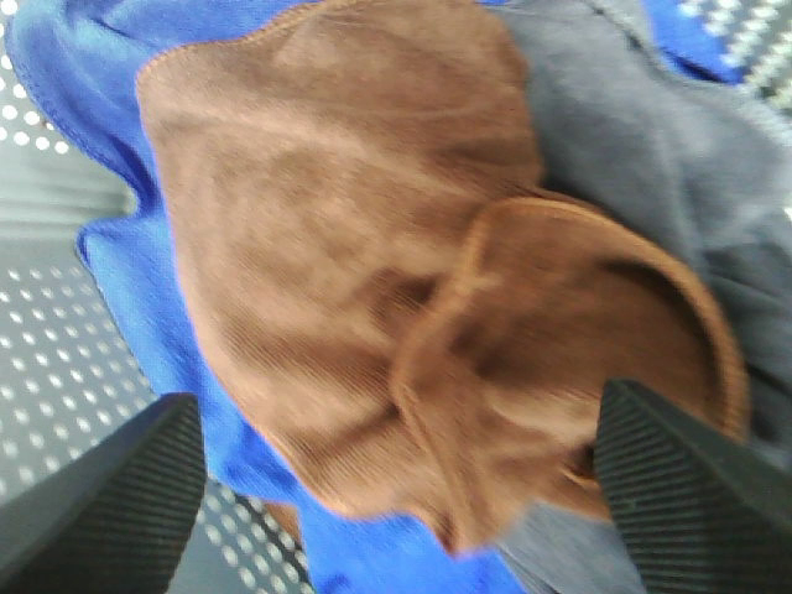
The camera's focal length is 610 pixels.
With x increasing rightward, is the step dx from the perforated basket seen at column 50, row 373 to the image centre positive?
yes

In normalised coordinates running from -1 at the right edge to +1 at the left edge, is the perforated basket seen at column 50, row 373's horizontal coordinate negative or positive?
positive

